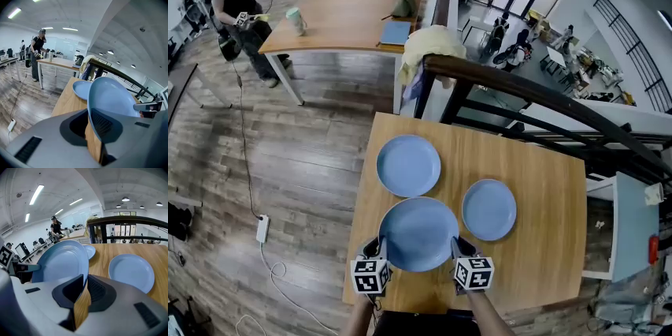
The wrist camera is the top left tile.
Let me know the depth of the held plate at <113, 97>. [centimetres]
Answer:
16.3 cm
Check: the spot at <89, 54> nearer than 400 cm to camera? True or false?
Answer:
false
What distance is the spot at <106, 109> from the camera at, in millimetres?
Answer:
133 mm
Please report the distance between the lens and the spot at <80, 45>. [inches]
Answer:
155.0 in
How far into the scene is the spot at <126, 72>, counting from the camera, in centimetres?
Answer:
495.2 cm
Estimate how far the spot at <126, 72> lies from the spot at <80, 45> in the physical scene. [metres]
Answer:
6.279 m
